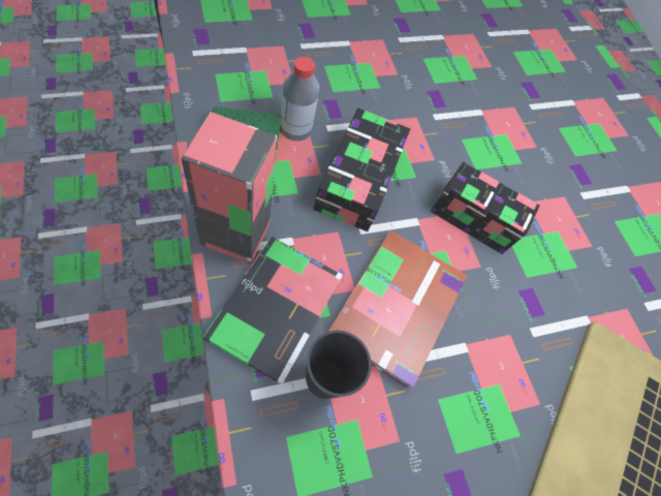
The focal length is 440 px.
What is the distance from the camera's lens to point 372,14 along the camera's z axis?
923 millimetres

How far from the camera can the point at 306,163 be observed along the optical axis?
725mm

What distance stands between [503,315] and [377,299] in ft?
0.642

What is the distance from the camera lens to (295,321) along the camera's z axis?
589 millimetres

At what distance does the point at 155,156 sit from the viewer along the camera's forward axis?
5.869 feet

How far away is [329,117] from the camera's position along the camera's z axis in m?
0.778

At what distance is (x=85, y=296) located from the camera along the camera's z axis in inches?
58.63

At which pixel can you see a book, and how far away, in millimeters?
(401, 307), 620 millimeters

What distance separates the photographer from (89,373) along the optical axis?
138.3 cm

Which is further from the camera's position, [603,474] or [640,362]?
[640,362]

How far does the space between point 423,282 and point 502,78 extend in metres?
0.511

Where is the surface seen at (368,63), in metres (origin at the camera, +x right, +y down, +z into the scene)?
(0.071, -0.359, 0.855)

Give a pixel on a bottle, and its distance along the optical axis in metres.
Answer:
(300,100), 0.660 metres

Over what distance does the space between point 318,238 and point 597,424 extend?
17.79 inches

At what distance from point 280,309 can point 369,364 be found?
159 millimetres

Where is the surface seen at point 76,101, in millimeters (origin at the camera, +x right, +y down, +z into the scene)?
(-1112, -639, 1846)

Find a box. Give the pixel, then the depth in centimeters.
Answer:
(230,185), 46.4 centimeters

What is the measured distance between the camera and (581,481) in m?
0.564

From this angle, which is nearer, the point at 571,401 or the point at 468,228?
the point at 571,401
